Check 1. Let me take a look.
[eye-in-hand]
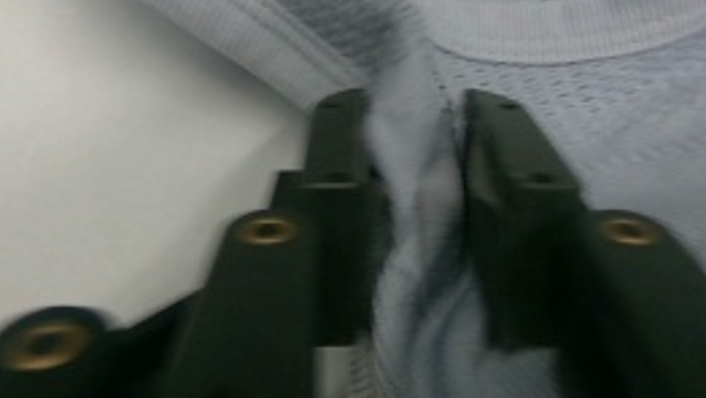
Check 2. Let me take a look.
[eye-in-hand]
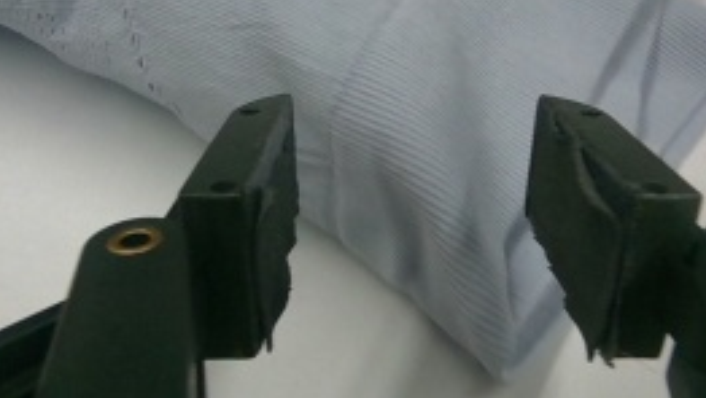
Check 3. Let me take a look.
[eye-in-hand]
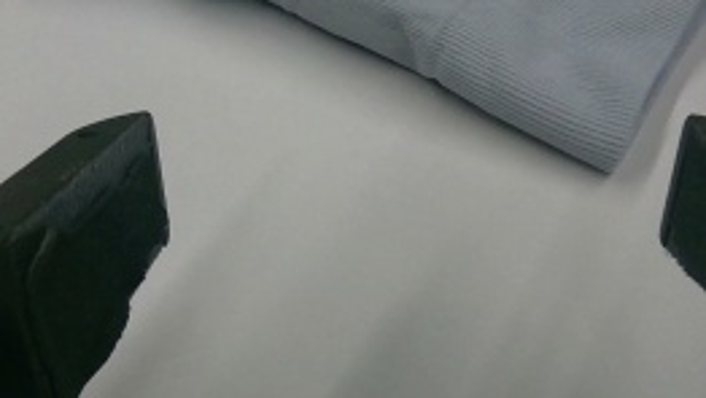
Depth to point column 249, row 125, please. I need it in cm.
18.4 cm
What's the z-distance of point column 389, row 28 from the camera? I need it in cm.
17.2 cm
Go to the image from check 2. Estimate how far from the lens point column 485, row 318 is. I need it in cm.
13.4 cm
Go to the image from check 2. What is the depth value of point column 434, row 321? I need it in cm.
14.6 cm
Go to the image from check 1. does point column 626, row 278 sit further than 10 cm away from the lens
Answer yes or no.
No
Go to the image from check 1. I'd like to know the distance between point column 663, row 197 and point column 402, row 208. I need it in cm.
4.9 cm
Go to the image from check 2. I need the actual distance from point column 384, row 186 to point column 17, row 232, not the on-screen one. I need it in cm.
10.8 cm
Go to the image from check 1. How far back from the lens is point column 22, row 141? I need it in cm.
11.2 cm
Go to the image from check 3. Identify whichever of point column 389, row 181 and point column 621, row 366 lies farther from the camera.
Point column 389, row 181
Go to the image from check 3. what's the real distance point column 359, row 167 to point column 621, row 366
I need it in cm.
8.3 cm
